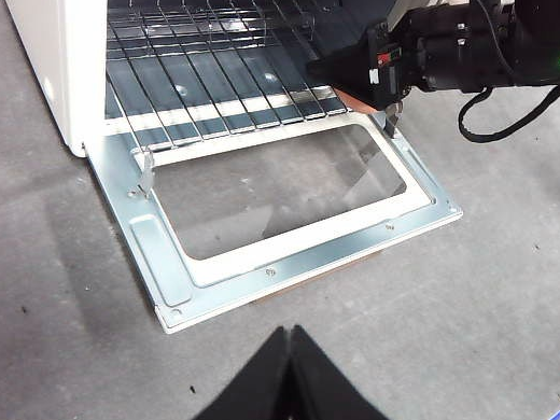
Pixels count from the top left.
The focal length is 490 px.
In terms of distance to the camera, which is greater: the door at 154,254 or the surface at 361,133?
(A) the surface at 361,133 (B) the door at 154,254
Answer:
(A)
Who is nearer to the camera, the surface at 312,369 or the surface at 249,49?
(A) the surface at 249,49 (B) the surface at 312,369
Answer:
(B)
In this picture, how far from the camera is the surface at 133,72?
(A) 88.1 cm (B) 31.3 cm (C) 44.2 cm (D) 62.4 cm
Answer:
(C)
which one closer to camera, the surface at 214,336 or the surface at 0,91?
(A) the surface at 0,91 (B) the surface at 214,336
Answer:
(B)
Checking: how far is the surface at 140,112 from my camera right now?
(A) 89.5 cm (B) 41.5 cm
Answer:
(B)
